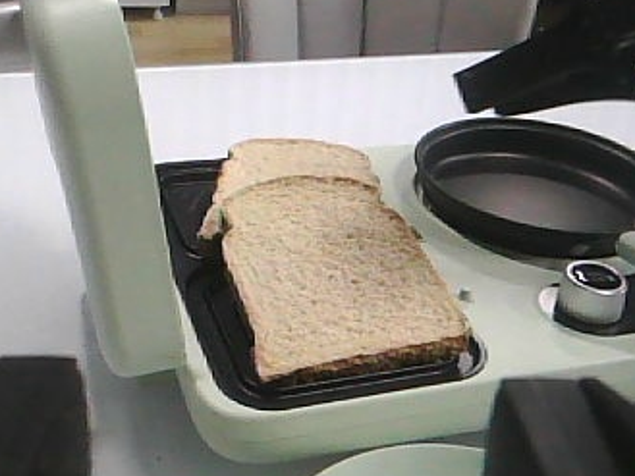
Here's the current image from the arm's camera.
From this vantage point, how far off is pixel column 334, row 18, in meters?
1.455 m
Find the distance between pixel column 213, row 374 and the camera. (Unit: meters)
0.436 m
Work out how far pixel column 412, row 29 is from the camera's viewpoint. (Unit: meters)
1.478 m
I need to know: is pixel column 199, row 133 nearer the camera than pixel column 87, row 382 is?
no
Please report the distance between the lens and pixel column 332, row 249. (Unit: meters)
0.496 m
